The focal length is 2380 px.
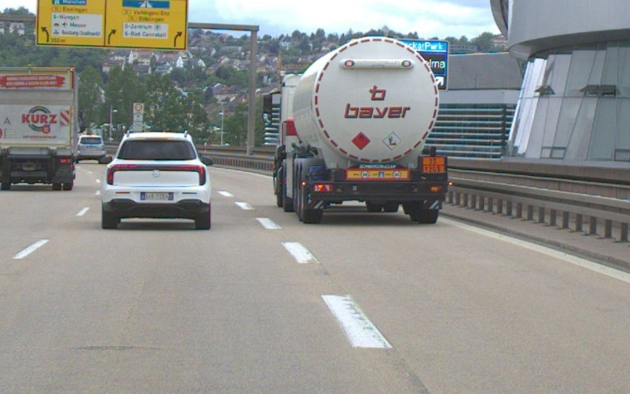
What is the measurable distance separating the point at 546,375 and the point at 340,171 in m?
26.7

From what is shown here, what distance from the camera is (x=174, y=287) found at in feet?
79.5

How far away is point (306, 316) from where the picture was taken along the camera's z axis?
20.4 meters

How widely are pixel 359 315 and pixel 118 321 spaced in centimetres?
228

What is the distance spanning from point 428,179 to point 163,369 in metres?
26.0

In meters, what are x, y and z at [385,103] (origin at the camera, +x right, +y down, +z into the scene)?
(1.23, -1.63, 41.86)

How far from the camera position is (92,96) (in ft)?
221

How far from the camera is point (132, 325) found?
762 inches

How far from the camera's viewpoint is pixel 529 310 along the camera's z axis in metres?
21.6

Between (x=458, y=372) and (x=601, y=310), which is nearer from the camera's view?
(x=458, y=372)

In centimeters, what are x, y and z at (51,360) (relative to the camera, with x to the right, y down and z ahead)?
(-182, 113, 1646)

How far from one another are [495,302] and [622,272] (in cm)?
566

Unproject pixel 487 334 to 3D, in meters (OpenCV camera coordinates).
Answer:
(1.38, 1.09, 19.02)

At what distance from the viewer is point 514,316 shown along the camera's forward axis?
2069 centimetres

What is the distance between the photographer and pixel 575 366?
1646 centimetres

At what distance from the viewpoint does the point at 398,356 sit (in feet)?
56.2

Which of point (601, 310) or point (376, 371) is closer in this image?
point (376, 371)

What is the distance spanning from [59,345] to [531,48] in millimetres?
58429

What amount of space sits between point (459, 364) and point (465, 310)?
507cm

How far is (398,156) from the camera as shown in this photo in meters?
41.9
